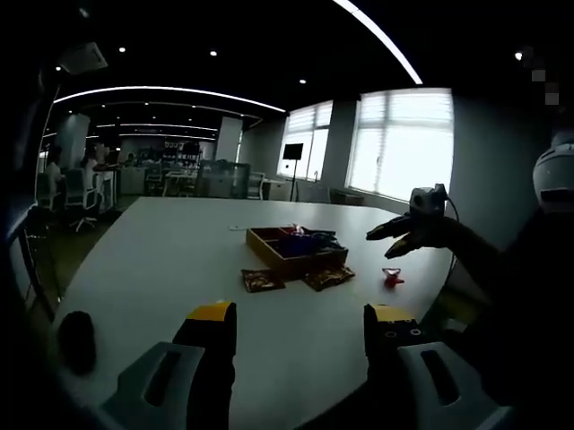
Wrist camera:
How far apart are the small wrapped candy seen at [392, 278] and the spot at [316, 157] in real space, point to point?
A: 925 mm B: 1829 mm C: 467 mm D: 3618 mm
D: 3618 mm

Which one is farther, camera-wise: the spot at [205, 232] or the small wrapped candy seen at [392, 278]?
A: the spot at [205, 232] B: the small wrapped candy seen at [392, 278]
A: the spot at [205, 232]

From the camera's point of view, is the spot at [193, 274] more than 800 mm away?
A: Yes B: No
B: No

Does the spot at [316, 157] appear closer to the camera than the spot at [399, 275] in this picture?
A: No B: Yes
A: No

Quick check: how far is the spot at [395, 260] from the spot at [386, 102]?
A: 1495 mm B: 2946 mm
B: 2946 mm

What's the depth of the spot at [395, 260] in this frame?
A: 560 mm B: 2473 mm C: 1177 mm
A: 560 mm

